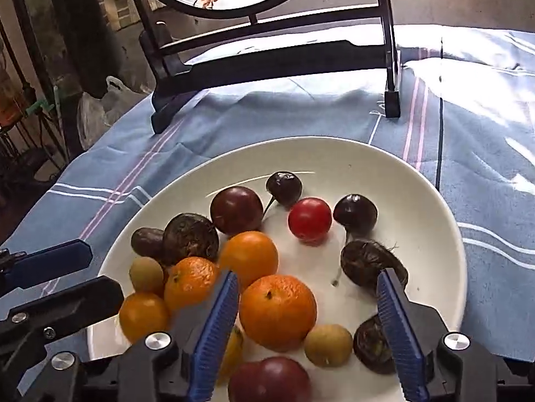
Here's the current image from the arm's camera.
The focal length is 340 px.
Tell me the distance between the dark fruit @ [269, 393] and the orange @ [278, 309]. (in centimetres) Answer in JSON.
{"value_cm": 4.7}
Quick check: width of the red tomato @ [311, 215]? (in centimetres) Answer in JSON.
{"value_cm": 2.9}
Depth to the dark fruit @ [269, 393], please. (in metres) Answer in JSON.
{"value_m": 0.131}
